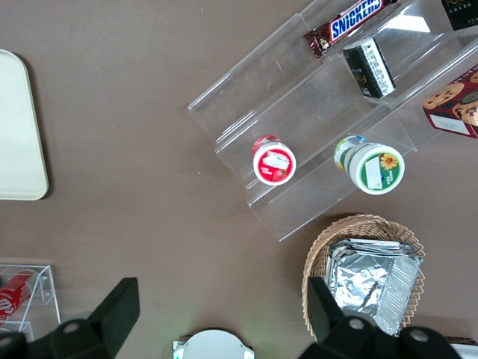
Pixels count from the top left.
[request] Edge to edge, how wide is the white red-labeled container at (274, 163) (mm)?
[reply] 54 mm or so.
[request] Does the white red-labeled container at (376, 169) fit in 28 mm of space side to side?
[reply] No
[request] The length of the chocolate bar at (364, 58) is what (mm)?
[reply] It's 77 mm long.
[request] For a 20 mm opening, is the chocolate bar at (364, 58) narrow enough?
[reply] No
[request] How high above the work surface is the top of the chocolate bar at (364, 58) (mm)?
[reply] Its top is 144 mm up.
